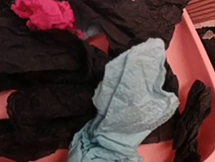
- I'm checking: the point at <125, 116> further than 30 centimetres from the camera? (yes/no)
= No.
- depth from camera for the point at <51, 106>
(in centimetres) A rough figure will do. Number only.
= 12
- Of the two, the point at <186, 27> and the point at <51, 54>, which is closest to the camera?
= point at <51, 54>
